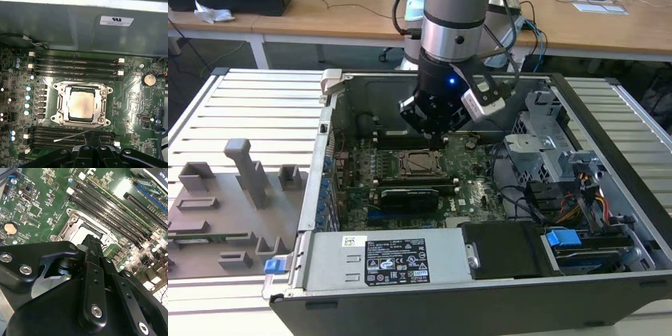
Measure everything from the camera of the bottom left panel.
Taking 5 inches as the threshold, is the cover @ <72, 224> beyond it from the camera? yes
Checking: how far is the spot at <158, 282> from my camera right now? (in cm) 25.9 centimeters
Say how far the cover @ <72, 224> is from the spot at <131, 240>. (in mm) 103 millimeters
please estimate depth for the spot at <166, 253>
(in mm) 244 millimeters
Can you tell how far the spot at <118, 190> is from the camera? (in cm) 20.0 centimeters
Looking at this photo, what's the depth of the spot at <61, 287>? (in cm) 7.6 centimeters
